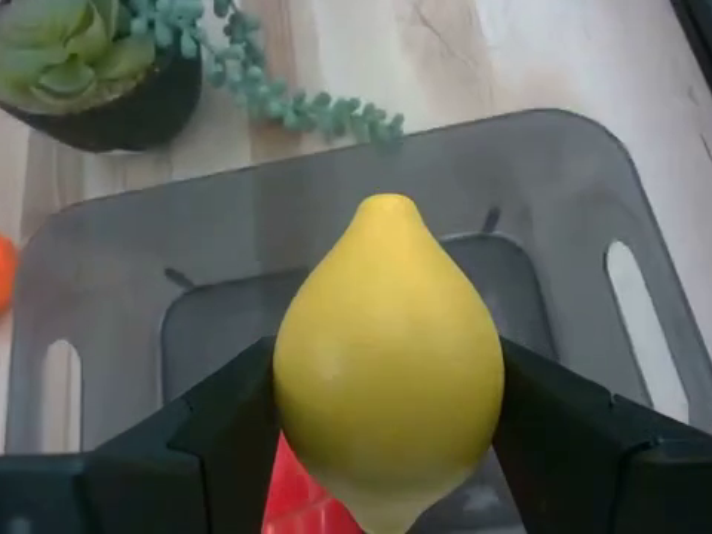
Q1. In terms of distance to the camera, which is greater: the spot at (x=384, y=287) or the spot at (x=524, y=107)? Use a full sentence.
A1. Looking at the spot at (x=384, y=287) and the spot at (x=524, y=107), the one further back is the spot at (x=524, y=107).

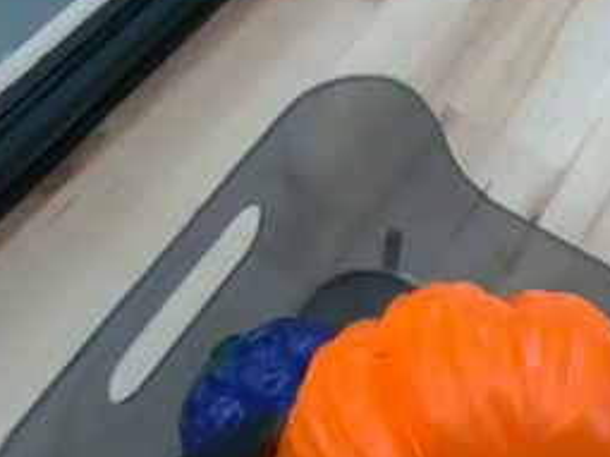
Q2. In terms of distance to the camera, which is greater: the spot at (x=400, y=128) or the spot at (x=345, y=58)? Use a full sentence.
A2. Looking at the spot at (x=400, y=128) and the spot at (x=345, y=58), the one further back is the spot at (x=345, y=58).

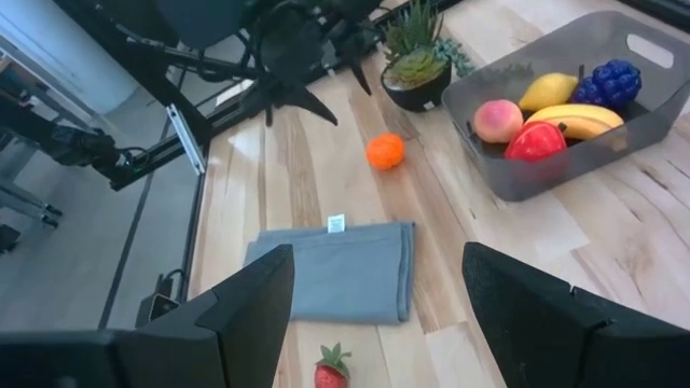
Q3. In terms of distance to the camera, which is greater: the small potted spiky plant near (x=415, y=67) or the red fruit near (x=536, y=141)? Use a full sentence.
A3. Looking at the small potted spiky plant near (x=415, y=67) and the red fruit near (x=536, y=141), the one further back is the small potted spiky plant.

